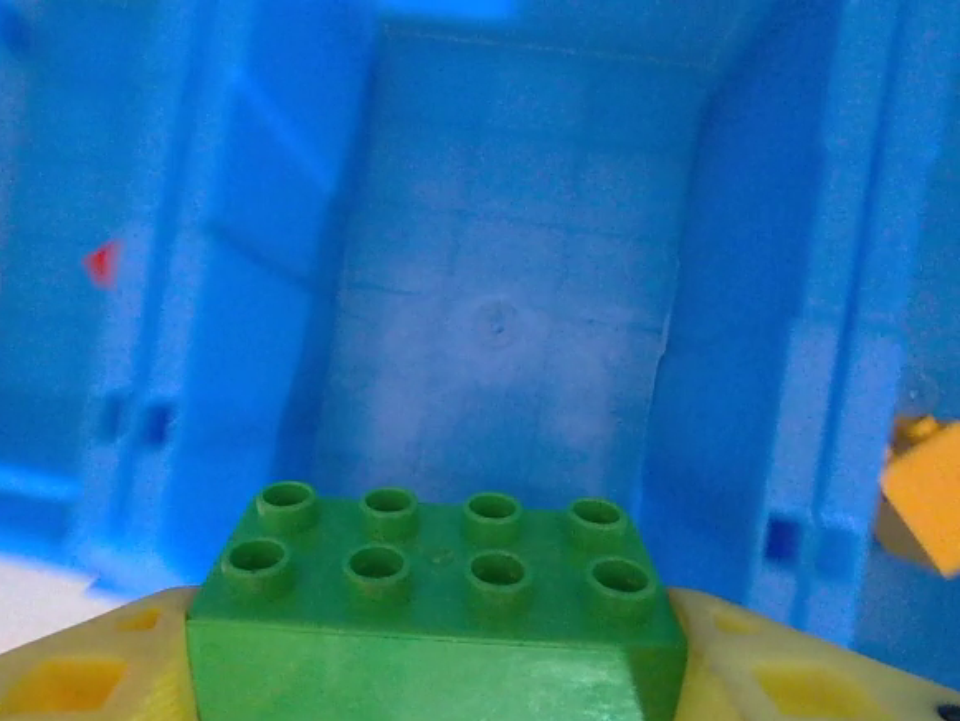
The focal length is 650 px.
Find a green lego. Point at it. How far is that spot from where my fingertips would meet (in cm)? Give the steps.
Where the fingertips would meet: at (437, 629), depth ≈ 9.4 cm
Green lego: at (392, 619), depth ≈ 8.0 cm
Forward = object depth − fingertip depth = 8.0 − 9.4 = -1.4 cm
Right of the fingertips ≈ -0.6 cm
Down from the fingertips ≈ -0.6 cm
Total distance = √(forward² + right² + down²) = √((-1.4)² + (-0.6)² + (-0.6)²) = 1.6 cm
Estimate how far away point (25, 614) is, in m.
0.274
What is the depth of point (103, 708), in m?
0.062
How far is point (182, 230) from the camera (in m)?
0.149
